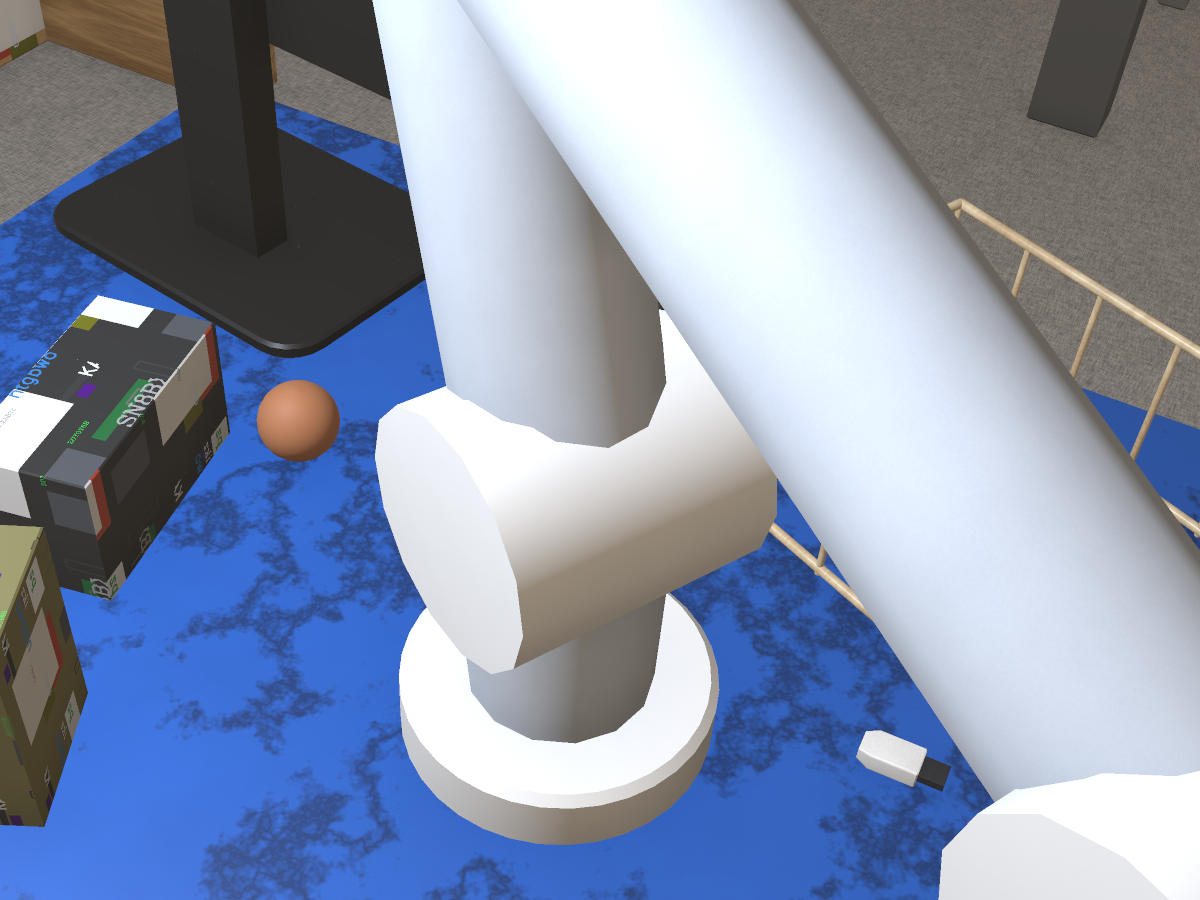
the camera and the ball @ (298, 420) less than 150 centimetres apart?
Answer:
Yes.
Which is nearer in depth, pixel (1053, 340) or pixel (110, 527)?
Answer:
pixel (110, 527)
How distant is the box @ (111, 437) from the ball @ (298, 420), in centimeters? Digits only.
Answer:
10.4
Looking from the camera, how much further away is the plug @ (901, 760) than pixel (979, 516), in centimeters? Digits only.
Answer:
29.0
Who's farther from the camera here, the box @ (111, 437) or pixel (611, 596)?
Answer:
box @ (111, 437)
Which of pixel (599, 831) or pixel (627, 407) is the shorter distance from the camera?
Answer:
pixel (627, 407)
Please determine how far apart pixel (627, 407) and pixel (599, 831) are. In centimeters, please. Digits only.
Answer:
19.8
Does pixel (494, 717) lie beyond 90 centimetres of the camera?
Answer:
No.
